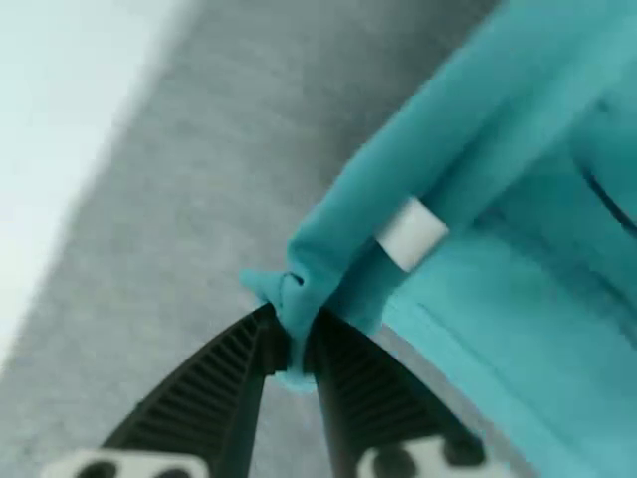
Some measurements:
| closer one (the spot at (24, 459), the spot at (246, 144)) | The spot at (246, 144). |
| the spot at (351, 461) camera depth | 7.7 cm. |
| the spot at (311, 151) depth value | 22.3 cm. |
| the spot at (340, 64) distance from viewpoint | 21.6 cm. |
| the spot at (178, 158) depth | 26.1 cm. |
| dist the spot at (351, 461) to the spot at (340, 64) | 18.5 cm. |
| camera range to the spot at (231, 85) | 24.3 cm. |
